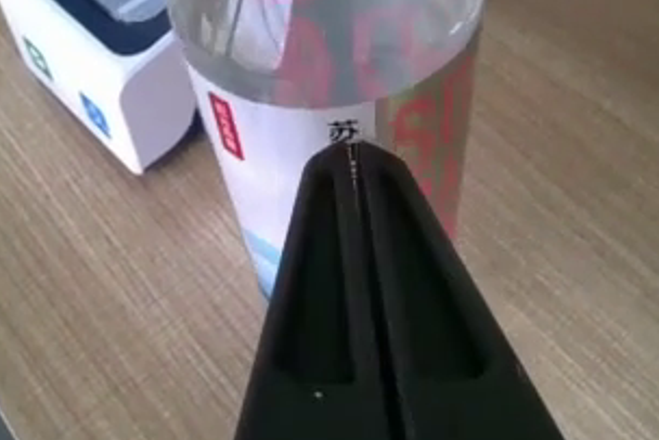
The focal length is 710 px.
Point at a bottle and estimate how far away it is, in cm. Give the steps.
Position in the image: (315, 66)
Edge pixels: (185, 54), (473, 54)
Apparent size = 473 - 185 = 288 px
Physical size: about 4.9 cm
Depth = focal length * physical size / apparent size = 710 * 4.9 / 288 = 12.1 cm
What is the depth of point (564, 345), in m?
0.24
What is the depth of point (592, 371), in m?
0.23
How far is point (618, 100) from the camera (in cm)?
28.4
